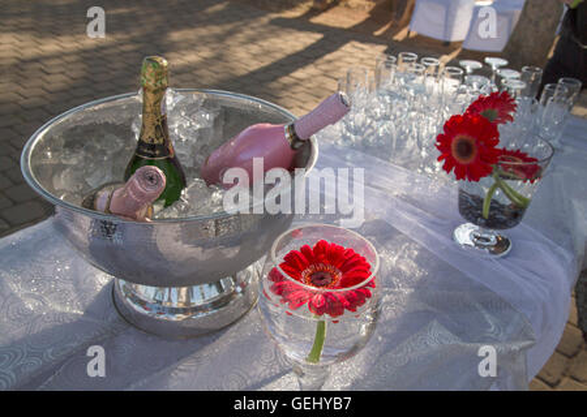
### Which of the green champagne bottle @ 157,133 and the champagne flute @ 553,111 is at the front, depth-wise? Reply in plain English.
the green champagne bottle

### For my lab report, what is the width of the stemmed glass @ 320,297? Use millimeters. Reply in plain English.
132mm

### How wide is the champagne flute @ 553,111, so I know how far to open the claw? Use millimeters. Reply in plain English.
I'd estimate 54mm.

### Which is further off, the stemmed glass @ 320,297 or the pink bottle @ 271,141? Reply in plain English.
The pink bottle is the more distant one.

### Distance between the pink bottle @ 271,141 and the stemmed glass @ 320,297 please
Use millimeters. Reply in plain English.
approx 332mm

